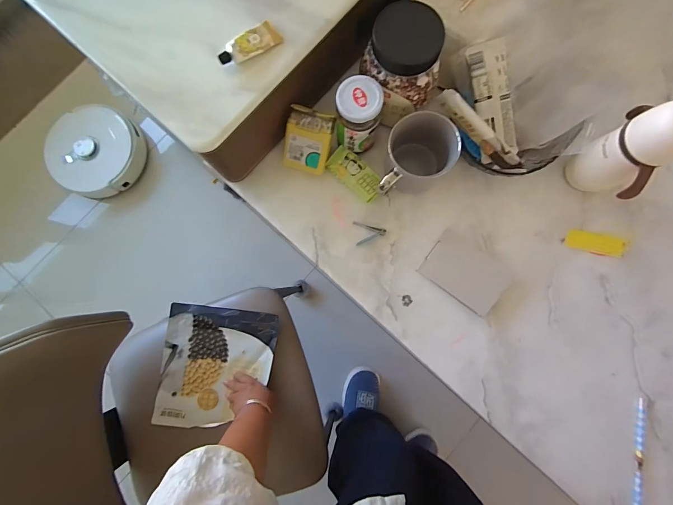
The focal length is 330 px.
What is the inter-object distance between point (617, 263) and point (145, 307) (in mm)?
2346

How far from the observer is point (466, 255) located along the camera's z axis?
20.06 inches

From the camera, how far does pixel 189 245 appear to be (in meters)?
2.266

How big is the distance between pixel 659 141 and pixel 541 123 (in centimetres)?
13.5

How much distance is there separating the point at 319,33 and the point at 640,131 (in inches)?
15.53

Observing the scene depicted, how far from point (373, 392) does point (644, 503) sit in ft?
2.541

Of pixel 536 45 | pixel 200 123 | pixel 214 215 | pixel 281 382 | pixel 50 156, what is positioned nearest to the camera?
pixel 200 123

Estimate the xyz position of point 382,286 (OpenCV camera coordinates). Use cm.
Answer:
(7.0, 5.2, 51.1)

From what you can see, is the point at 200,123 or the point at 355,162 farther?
the point at 355,162

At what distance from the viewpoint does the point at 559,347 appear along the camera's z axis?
497 millimetres

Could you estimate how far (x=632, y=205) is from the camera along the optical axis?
0.508 m

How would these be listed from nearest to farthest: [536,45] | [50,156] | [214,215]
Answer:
1. [536,45]
2. [50,156]
3. [214,215]

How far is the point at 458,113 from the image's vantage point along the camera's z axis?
44.5cm

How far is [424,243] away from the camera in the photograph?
1.677 feet

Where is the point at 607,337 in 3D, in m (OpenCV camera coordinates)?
(0.401, 0.126, 0.493)

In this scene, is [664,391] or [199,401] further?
[199,401]

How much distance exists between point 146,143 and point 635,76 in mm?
1583

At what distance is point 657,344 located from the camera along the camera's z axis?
490 mm

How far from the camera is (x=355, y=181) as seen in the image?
506 millimetres

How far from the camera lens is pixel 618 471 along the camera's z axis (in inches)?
18.58

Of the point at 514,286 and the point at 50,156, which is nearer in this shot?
the point at 514,286

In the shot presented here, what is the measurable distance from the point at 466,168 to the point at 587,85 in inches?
7.27

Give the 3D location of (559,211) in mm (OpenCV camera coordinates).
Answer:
(343, -63, 513)
